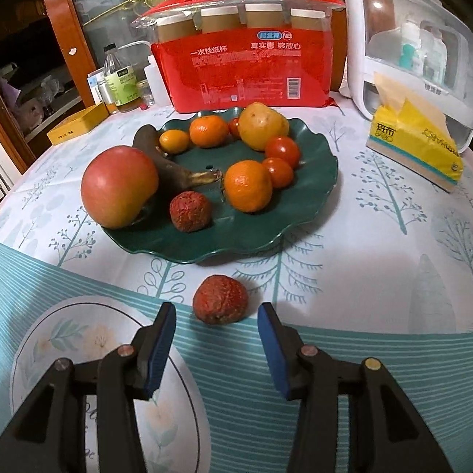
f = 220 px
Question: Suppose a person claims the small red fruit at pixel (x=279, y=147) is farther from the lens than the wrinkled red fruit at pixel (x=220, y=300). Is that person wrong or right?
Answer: right

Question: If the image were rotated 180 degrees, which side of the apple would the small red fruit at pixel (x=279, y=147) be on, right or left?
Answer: left

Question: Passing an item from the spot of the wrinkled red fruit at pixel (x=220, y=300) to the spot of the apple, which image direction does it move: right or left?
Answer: left

